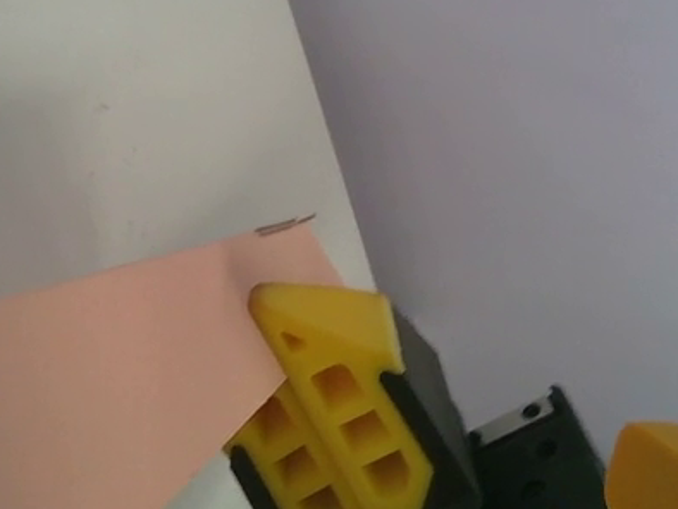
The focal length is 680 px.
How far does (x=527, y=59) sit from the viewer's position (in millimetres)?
661

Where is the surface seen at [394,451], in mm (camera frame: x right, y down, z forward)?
(11, 39, 141)

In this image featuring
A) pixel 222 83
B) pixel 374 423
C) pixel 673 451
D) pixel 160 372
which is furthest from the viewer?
pixel 222 83

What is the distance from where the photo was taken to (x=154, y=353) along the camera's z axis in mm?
113

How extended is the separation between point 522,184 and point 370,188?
0.514 ft

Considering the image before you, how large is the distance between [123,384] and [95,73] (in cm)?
26.9

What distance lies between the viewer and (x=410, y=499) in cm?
13.9

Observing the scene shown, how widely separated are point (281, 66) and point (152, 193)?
0.260m

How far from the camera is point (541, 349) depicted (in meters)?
0.782

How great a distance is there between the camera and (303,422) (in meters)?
0.144

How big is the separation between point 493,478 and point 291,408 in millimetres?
60

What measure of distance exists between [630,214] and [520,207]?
0.103 m

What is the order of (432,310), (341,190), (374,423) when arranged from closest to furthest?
(374,423) → (341,190) → (432,310)

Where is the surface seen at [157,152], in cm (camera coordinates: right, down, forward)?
(-10.3, -5.8, 37.3)

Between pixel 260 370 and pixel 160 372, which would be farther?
pixel 260 370

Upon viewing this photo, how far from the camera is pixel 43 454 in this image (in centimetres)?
8.3

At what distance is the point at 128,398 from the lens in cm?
10.3

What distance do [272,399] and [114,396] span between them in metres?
0.053

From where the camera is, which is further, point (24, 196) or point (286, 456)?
point (24, 196)

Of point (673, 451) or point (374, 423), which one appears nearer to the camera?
point (673, 451)

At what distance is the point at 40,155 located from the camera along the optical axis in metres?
0.284

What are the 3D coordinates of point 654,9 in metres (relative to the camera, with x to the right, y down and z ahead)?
(0.282, -0.220, 0.621)

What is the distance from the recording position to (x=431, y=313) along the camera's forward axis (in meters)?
0.795
